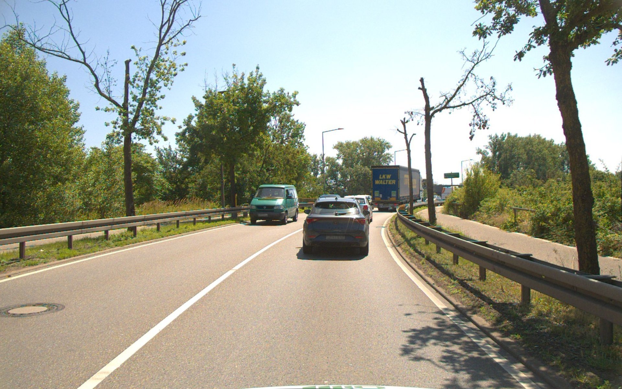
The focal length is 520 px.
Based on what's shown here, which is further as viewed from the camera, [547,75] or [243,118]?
[243,118]

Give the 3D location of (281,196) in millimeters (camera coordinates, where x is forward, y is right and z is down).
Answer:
(28211, -1885, 271)

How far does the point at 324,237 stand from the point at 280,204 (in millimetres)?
14067

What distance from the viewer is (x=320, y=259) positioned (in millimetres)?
12696

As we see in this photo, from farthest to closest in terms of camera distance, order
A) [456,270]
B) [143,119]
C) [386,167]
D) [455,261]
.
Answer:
[386,167] → [143,119] → [455,261] → [456,270]

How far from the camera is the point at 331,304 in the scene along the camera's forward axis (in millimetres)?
7478

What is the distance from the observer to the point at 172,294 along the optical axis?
8.05 metres

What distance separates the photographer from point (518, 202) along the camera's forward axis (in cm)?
2218

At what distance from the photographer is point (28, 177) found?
2056cm

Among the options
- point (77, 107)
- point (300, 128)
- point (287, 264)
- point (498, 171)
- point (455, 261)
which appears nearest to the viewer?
point (455, 261)

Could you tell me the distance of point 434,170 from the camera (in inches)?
711

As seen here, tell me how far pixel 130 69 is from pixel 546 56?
1574cm

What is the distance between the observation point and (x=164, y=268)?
10710 millimetres

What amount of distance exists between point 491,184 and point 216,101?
50.4ft

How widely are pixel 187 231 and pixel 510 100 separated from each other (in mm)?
12518

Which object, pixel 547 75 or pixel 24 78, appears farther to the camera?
pixel 24 78

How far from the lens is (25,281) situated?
9016 millimetres

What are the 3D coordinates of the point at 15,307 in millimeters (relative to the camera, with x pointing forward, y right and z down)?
(6958, -3996, 1470)

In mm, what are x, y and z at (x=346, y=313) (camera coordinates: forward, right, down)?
(6783, 389, 1508)

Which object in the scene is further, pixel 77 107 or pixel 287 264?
pixel 77 107

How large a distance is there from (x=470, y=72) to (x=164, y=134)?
35.0ft

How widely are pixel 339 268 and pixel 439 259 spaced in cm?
221

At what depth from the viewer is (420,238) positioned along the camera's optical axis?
16111mm
